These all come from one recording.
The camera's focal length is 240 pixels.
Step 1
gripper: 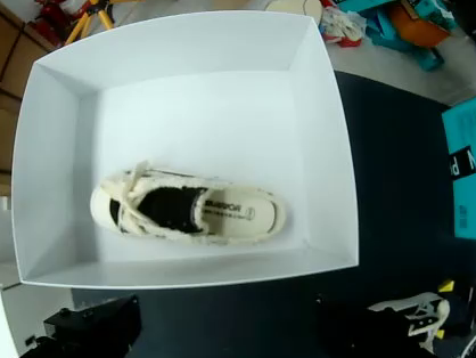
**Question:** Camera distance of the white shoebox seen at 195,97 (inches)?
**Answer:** Roughly 14.2 inches from the viewpoint.

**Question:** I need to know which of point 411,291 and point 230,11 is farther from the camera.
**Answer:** Point 411,291 sits farther back.

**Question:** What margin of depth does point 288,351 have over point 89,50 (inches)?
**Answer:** It's 2.6 inches deeper.

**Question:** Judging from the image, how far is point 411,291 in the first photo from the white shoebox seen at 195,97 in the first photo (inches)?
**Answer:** approx 20.7 inches

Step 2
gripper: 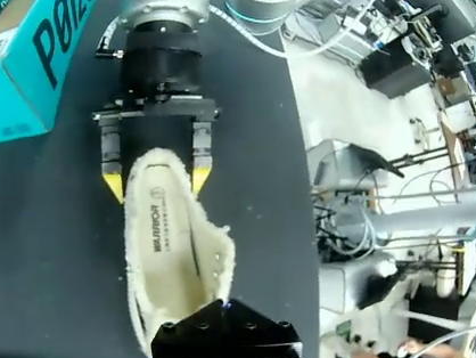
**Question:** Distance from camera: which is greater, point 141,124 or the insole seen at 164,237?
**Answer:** Point 141,124 is the more distant one.

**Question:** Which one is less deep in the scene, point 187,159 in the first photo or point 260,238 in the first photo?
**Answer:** Point 260,238 in the first photo, it seems.

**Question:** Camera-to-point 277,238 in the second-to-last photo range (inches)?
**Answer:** Somewhere near 13.2 inches.

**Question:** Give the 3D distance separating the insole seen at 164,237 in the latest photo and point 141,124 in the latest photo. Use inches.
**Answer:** I'd say 5.9 inches.

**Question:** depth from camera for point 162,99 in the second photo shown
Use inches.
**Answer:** Point 162,99 in the second photo shown sits about 8.8 inches away.

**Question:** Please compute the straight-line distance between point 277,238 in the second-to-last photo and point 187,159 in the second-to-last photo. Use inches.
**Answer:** About 6.8 inches, straight-line.

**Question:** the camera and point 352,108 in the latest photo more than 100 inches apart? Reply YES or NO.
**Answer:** NO

